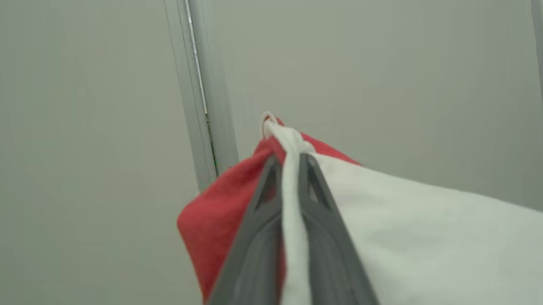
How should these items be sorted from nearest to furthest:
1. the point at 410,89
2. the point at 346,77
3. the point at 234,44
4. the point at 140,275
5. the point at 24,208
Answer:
the point at 24,208 → the point at 140,275 → the point at 234,44 → the point at 346,77 → the point at 410,89

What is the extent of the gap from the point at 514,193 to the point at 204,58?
0.859 metres

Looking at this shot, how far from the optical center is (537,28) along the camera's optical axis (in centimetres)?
78.3

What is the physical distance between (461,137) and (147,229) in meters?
0.684

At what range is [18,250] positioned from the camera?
38.7cm

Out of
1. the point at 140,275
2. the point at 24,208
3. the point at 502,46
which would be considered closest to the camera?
the point at 24,208

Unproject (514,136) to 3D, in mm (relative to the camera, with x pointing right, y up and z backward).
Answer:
(662, 43, -766)

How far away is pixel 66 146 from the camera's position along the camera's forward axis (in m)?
0.408

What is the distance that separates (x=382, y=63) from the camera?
59.7 cm

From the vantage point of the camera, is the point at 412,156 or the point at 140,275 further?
the point at 412,156

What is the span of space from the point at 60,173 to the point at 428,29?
72.1 centimetres

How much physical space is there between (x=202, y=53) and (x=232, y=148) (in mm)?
154

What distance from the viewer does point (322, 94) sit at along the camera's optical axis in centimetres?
55.0

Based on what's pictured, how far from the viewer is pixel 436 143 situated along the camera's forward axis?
2.152 ft

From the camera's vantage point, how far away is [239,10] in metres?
0.491

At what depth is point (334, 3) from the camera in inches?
21.76

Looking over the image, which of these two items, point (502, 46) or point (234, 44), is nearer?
point (234, 44)

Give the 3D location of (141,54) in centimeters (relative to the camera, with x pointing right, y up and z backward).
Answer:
(-18.2, 13.9, -44.2)

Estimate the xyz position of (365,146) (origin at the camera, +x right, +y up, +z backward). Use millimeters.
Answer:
(185, 11, -586)

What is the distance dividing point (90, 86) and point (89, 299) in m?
0.281

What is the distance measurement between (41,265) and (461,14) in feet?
3.024

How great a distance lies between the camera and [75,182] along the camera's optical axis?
0.412m

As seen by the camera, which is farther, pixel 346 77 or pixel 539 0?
pixel 539 0
